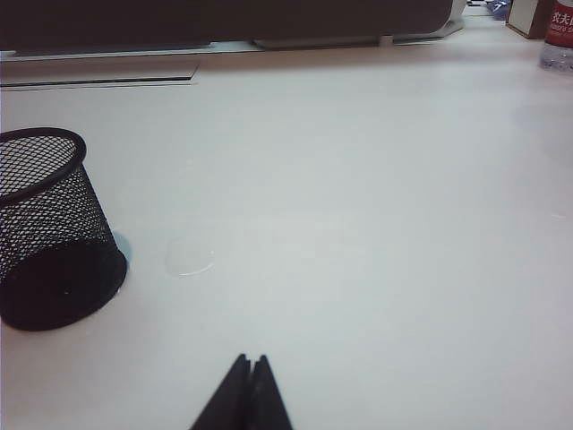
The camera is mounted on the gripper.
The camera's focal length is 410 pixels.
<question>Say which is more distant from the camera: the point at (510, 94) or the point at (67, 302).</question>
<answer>the point at (510, 94)</answer>
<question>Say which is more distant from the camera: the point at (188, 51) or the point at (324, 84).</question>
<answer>the point at (188, 51)</answer>
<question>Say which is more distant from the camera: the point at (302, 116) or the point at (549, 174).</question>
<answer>the point at (302, 116)</answer>
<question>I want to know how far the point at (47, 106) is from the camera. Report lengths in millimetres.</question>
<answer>558mm</answer>
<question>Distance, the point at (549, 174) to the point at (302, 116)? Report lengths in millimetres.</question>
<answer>269mm</answer>
